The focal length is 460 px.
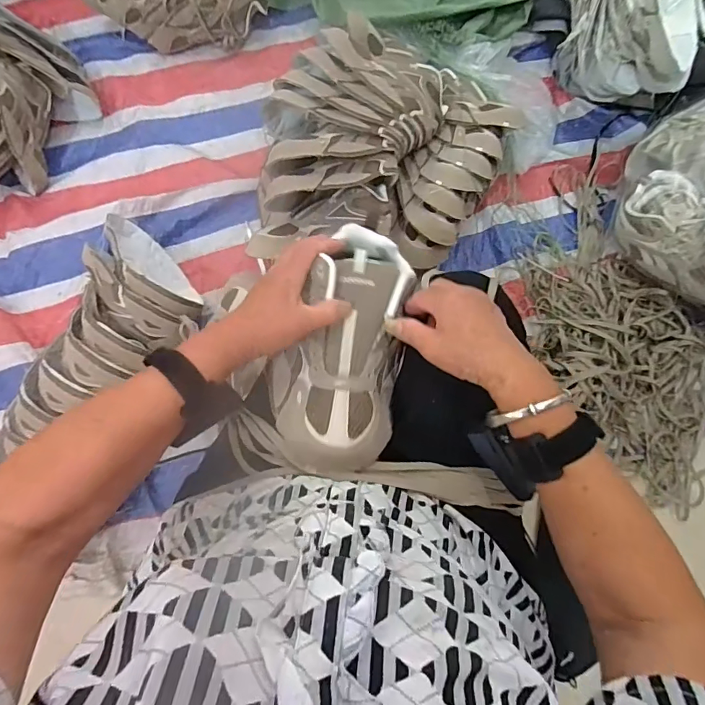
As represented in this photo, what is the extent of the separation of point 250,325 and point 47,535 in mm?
194

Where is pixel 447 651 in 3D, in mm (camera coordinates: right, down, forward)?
(48, 147, 241)

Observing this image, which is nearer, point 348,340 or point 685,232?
point 348,340

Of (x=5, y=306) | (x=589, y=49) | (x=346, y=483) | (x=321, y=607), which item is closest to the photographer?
(x=321, y=607)

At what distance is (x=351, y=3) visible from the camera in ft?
2.715

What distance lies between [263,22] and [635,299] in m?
0.975

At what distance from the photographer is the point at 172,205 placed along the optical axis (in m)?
0.876

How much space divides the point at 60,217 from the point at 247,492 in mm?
745

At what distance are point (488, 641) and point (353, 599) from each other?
75 millimetres

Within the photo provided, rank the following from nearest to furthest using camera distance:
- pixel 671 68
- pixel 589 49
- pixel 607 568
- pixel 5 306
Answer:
pixel 607 568
pixel 671 68
pixel 589 49
pixel 5 306

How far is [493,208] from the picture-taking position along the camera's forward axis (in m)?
0.879

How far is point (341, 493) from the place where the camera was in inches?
15.57

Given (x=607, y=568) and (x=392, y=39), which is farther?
(x=392, y=39)

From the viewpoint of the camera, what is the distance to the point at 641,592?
0.292 metres

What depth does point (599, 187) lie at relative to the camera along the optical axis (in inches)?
35.18

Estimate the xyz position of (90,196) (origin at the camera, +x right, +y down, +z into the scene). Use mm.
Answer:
(-503, -305, 876)

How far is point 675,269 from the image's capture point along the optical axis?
0.780 metres

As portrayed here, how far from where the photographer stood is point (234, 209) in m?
0.889

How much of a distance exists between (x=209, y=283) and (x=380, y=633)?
0.722 metres

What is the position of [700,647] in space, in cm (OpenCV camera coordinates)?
(20.7, 17.3, 28.1)

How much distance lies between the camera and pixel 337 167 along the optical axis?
2.182 feet

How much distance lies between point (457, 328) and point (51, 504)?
0.989 ft

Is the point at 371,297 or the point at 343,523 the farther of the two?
the point at 371,297
